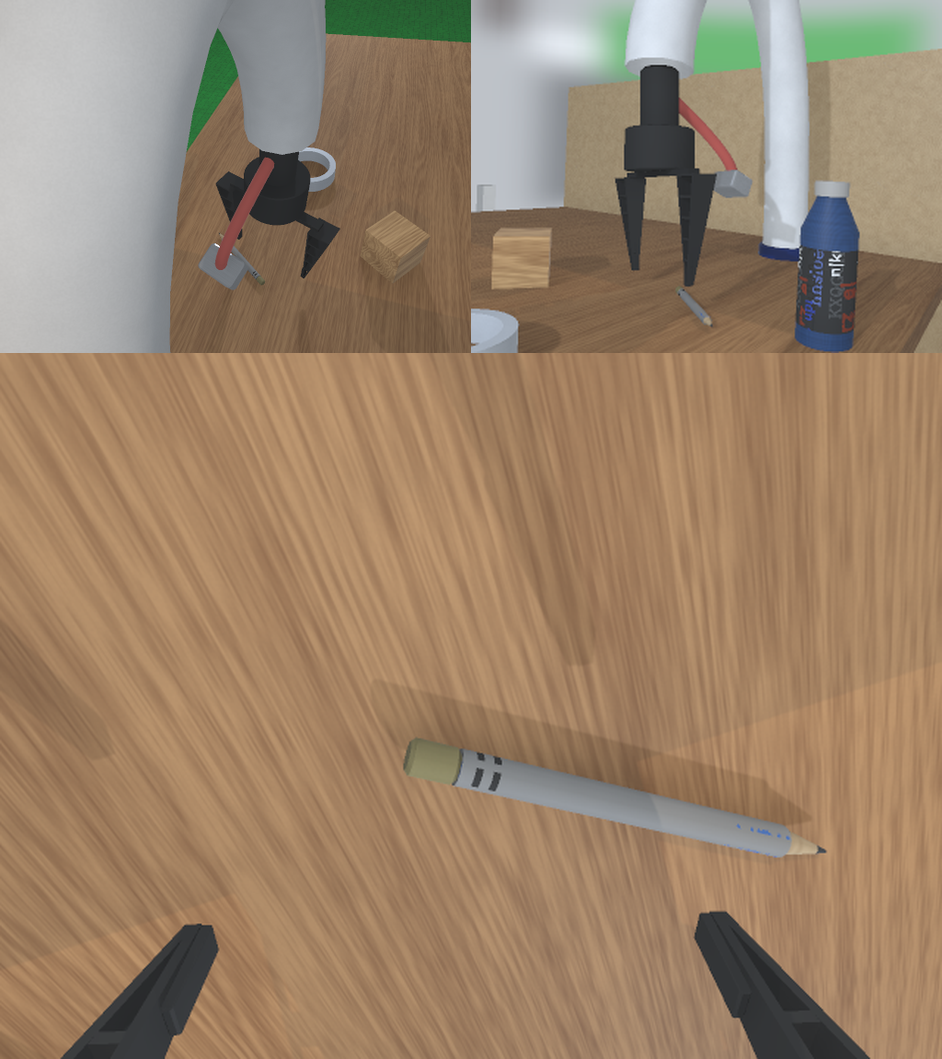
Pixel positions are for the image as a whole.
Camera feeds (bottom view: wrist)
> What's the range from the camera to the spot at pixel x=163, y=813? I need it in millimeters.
134
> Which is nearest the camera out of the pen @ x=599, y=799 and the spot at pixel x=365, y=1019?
pen @ x=599, y=799
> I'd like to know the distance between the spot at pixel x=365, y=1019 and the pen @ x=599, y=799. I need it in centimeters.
10.3
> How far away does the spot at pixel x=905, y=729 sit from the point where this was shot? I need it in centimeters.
14.8
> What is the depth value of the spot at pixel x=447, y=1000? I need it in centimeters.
17.3
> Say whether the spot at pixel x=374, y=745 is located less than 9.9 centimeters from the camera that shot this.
No.
